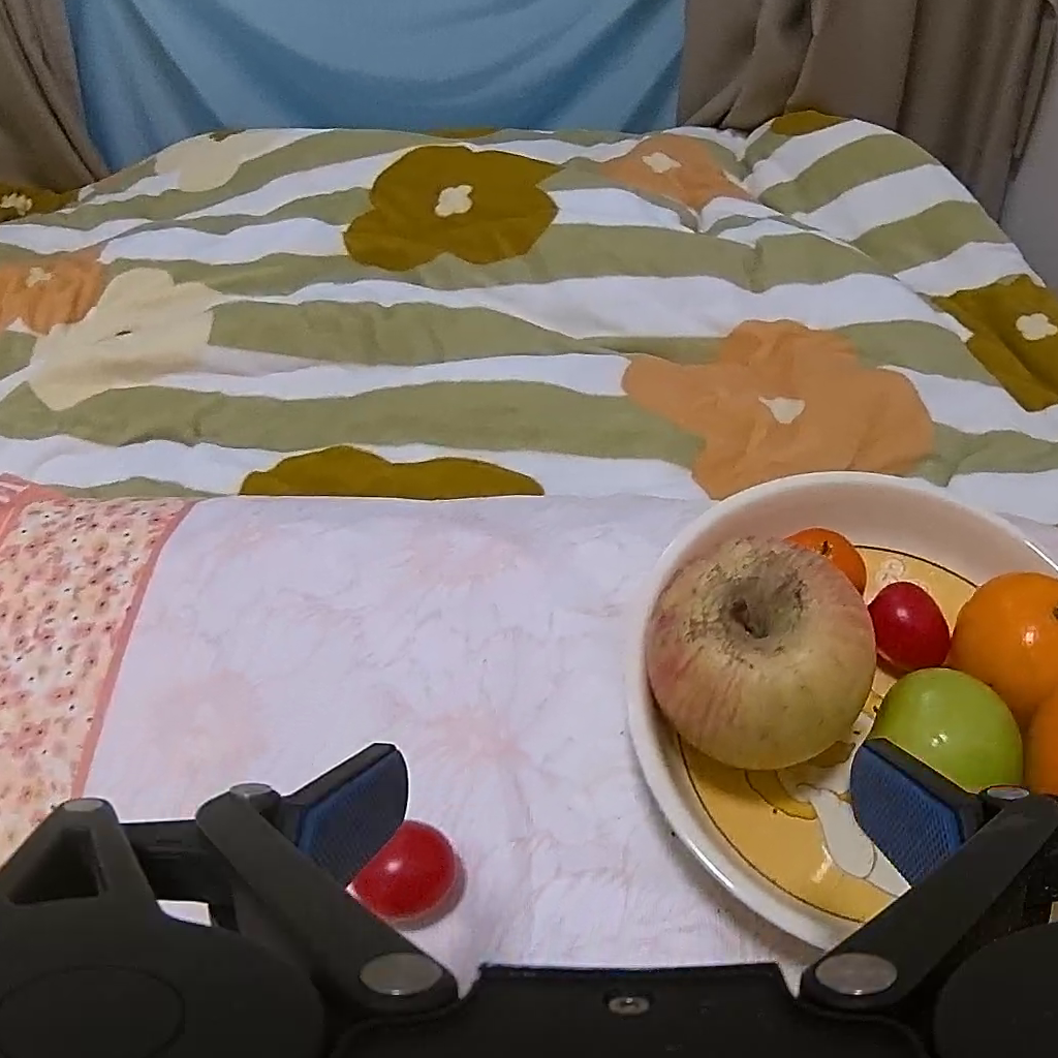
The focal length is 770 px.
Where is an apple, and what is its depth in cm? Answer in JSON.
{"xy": [759, 655], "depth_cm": 22.2}
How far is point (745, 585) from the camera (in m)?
0.234
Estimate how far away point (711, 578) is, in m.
0.237
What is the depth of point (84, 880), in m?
0.077
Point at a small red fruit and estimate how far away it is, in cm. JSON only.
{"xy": [909, 627], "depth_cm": 27.6}
